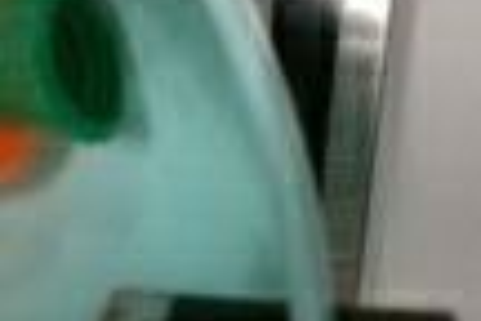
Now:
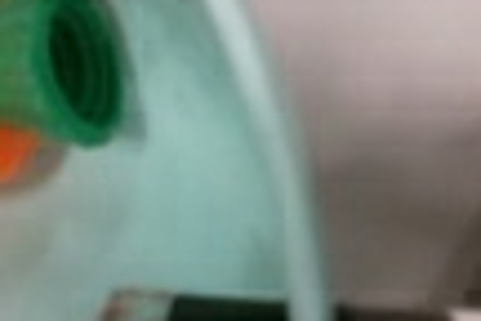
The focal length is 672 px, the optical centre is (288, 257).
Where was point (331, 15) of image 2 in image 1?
out of view
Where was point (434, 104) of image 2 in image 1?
out of view
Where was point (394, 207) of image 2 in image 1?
out of view
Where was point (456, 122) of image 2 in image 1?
out of view
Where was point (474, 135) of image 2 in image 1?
out of view
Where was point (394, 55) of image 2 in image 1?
out of view
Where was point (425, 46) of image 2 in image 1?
out of view
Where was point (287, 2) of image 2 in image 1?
out of view
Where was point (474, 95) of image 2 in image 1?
out of view
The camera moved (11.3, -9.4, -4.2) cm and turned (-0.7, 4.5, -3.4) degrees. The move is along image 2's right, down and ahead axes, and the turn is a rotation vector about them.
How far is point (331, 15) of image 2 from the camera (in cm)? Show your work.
Same point in image 1: out of view, so can't triangulate
Depth by eye ≈ 22.9 cm
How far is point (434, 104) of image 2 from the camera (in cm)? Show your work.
Same point in image 1: out of view, so can't triangulate
Depth by eye ≈ 23.7 cm
